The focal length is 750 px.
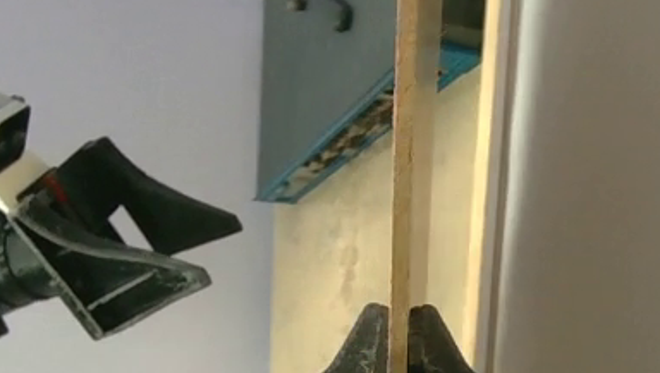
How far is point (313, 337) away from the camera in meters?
0.752

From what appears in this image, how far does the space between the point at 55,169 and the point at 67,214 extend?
1.26 inches

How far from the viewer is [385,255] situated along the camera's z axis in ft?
1.914

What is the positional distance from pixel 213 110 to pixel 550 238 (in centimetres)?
70.0

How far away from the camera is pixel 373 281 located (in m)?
0.600

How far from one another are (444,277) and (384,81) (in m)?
0.136

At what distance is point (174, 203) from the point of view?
0.555m

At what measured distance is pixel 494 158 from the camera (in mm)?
412

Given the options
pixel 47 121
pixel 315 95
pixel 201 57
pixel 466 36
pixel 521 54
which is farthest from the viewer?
pixel 201 57

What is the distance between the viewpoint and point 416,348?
0.112 metres

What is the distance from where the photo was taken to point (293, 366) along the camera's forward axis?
81.0 centimetres

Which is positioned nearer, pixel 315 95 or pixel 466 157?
pixel 466 157

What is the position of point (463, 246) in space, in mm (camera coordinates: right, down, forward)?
(84, 38, 463)

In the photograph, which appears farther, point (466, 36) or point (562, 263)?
point (466, 36)

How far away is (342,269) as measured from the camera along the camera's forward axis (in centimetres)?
68.1

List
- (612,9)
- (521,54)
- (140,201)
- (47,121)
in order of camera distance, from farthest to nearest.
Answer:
(47,121) → (140,201) → (521,54) → (612,9)

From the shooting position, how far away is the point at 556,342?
14.06 inches

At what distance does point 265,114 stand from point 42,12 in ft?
1.105

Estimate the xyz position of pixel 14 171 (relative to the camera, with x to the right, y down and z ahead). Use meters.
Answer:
(-0.203, -0.009, 0.508)

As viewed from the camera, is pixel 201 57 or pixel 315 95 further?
pixel 201 57

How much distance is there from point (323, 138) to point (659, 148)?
0.354 meters

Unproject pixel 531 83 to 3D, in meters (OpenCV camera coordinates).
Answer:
(0.111, -0.056, 0.403)

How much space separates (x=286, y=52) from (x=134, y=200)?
277mm
